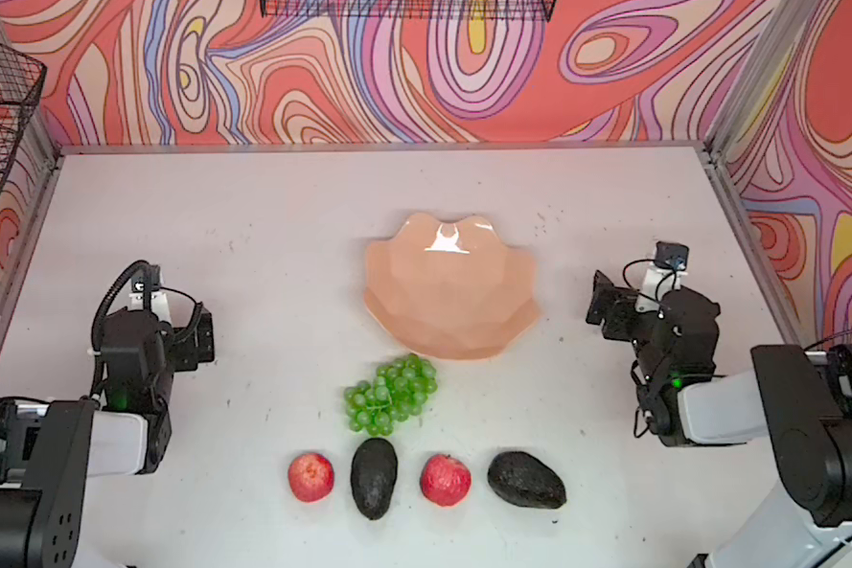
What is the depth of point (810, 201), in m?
1.034
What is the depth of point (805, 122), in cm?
105.9
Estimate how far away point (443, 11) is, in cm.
109.1
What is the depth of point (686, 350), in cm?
75.3
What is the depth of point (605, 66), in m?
1.167
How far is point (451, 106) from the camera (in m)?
1.227
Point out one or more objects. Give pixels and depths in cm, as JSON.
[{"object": "green fake grape bunch", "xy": [400, 388], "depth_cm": 89.1}, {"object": "pink faceted fruit bowl", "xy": [454, 289], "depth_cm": 104.0}]
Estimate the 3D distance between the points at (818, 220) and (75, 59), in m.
1.164
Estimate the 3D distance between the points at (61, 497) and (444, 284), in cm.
66.6
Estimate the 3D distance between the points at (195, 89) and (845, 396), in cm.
97.3
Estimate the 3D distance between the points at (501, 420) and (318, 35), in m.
0.639
